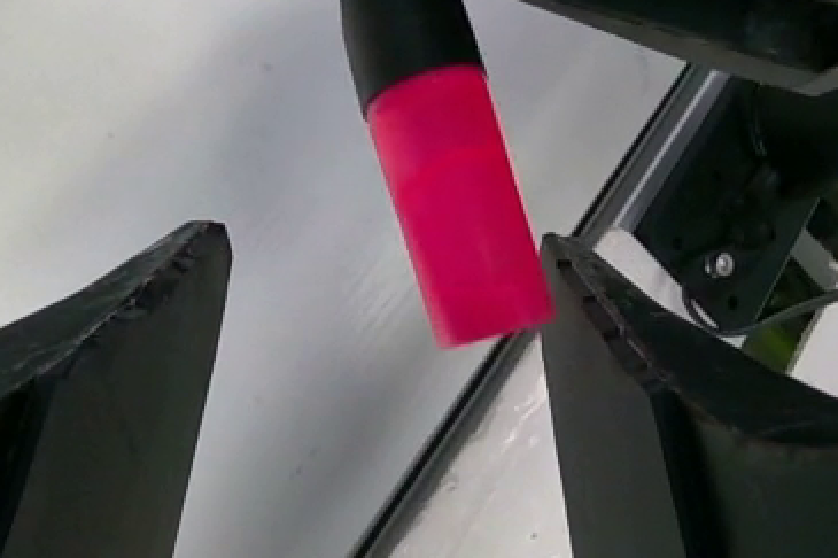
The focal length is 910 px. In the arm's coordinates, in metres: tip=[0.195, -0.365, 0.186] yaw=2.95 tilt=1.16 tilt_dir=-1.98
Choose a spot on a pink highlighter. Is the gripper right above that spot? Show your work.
Pink highlighter: pixel (421, 81)
Spot straight below the gripper: (376, 249)
Offset right in the image: about -0.015 m, after correcting for the viewing angle (in raw pixels, the point is right of the landing spot)
Offset up in the image: about 0.014 m
Image right, in the arm's axes = (cos(yaw), sin(yaw)) = (cos(2.95), sin(2.95)) = (-0.982, 0.190)
Image up, in the arm's axes = (-sin(yaw), cos(yaw)) = (-0.190, -0.982)
Move = offset right * image right + offset up * image up = -0.015 * (-0.982, 0.190) + 0.014 * (-0.190, -0.982) = (0.012, -0.017) m
Target = tip + move = (0.195, -0.365) + (0.012, -0.017) = (0.207, -0.382) m
Length of the move = sqrt(0.012^2 + (-0.017)^2) = 0.021 m
Lined up (within 0.02 m)? 0.021 >= 0.02, so no
